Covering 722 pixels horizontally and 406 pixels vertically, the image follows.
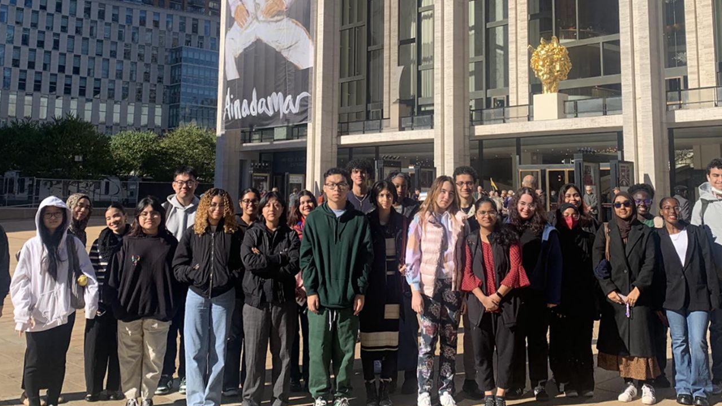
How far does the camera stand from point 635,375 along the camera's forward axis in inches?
199

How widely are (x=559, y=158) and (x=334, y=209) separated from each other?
23.0m

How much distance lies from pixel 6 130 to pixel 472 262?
53.4 meters

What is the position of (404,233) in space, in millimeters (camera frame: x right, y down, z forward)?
(408, 283, 5368)

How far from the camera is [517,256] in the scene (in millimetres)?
4880

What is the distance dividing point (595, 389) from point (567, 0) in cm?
2622

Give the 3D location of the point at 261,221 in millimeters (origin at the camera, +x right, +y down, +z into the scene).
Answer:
(-909, 163, 5274)

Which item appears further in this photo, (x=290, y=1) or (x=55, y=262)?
(x=290, y=1)

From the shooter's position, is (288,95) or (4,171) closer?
(288,95)

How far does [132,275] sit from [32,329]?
2.69 feet

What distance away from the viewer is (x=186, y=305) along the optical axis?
4887mm

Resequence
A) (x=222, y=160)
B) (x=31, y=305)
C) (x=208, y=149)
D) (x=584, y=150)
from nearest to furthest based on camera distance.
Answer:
(x=31, y=305) → (x=584, y=150) → (x=222, y=160) → (x=208, y=149)

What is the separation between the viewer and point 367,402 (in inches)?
196

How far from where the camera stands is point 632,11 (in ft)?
68.6

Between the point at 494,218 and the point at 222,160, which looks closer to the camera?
the point at 494,218

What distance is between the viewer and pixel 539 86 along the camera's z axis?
90.4 feet

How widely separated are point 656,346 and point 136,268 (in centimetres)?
466

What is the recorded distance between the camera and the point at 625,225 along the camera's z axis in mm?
5174

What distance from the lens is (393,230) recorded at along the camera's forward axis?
522cm

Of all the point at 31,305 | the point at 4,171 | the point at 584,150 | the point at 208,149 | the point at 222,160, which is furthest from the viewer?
the point at 208,149

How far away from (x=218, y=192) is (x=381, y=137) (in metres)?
24.4

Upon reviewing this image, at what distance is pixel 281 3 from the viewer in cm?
2752

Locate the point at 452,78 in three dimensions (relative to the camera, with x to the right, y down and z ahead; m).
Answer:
(4.03, -5.48, 25.22)
